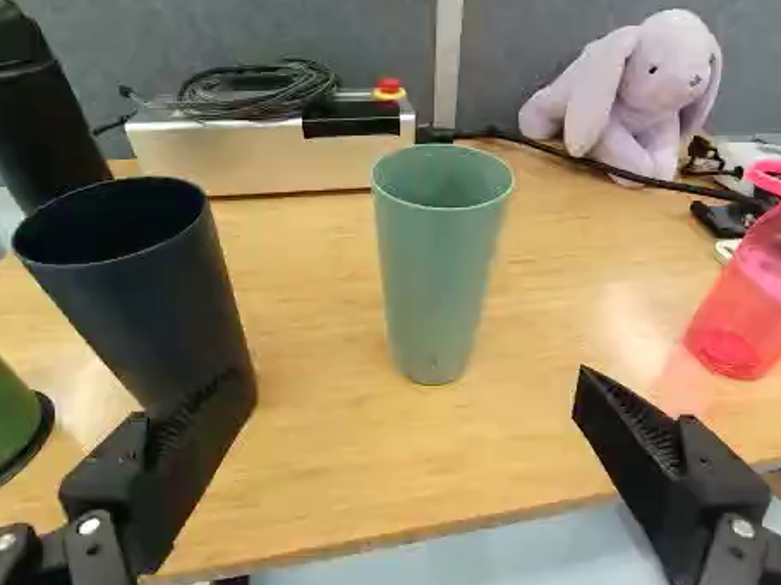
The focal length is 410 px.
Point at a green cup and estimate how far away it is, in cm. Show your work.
Pixel: (441, 196)
Opposite edges: (442, 144), (442, 381)
Apparent span = 381 - 144 = 237 px
Actual span ≈ 17.5 cm
Depth = focal length * actual span / apparent span = 410 * 17.5 / 237 = 30.3 cm
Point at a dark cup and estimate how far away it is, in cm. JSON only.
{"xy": [151, 295], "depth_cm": 19.3}
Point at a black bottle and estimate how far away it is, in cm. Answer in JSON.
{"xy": [4, 76], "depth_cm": 26.6}
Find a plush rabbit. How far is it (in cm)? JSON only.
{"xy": [641, 90], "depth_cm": 52.1}
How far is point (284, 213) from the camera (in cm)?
52.0
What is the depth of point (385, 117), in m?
0.50
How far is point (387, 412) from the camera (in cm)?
30.9
